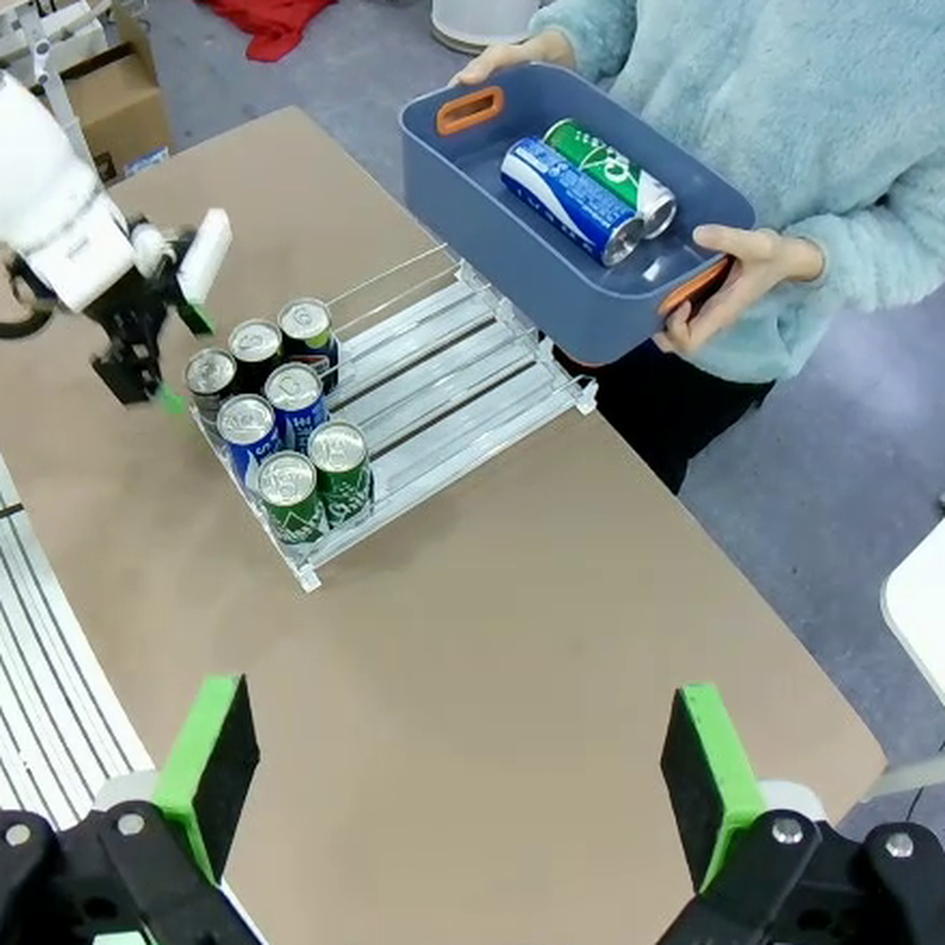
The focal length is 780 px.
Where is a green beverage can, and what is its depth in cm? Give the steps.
Position in the image: (341, 455)
Edge pixels: (317, 478), (369, 464)
Size in pixels = √((369 − 317)² + (478 − 464)²) = 54 px
True size ≈ 4.7 cm
Distance from the camera = focal length × true size ÷ size in pixels = 780 × 4.7 ÷ 54 = 67.9 cm
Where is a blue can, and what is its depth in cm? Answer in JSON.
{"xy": [541, 175], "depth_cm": 68.2}
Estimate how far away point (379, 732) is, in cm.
69.5
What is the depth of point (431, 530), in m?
0.785
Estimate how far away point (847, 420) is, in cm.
194.7
